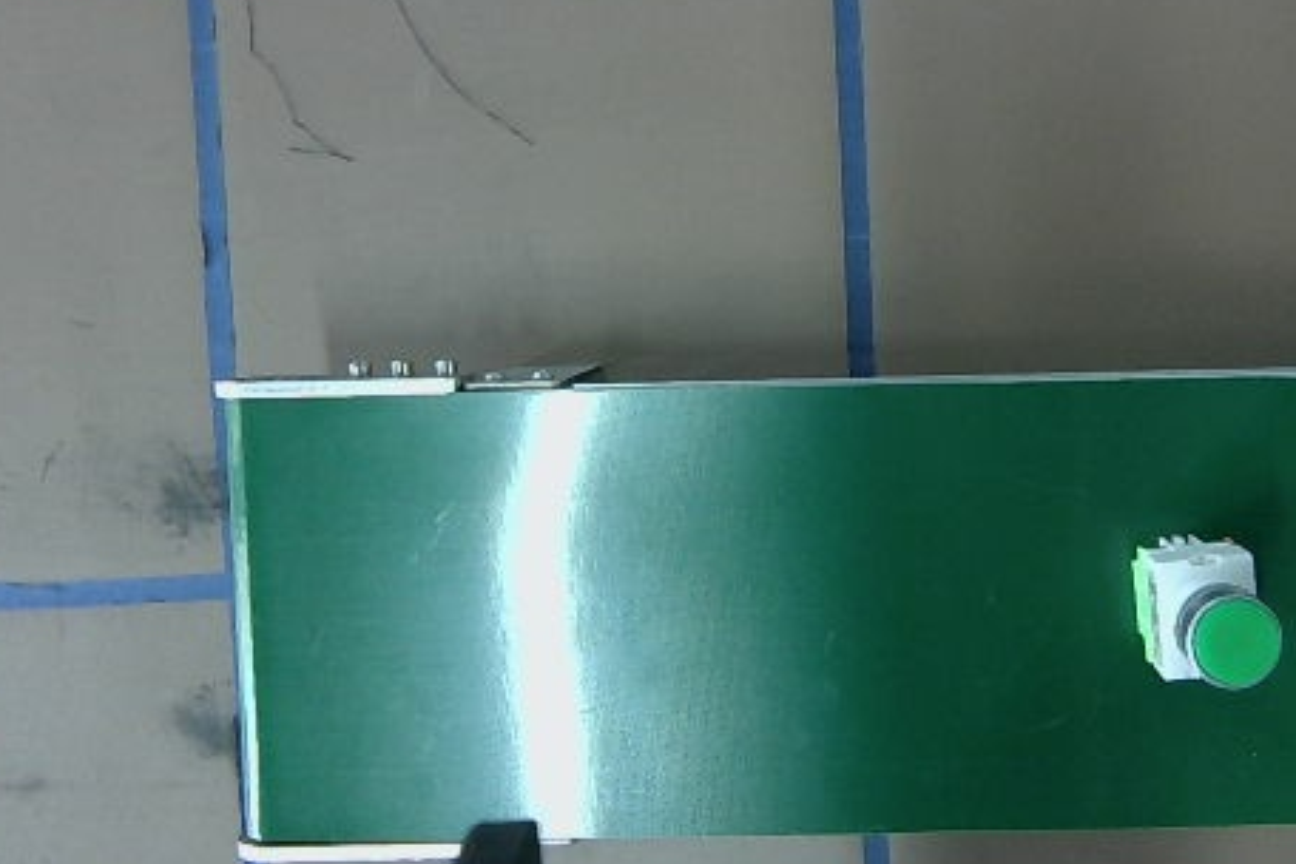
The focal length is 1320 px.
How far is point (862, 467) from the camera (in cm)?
42.8
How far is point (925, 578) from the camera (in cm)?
43.0
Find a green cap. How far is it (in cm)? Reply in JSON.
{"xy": [1237, 638], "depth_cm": 38.1}
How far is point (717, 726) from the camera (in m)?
0.434
